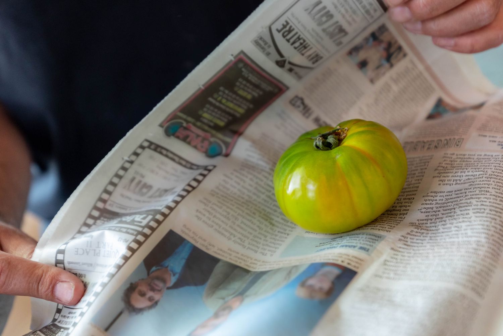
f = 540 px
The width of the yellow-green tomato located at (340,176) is three inches.
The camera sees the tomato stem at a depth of fourteen inches.
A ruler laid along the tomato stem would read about one inch.
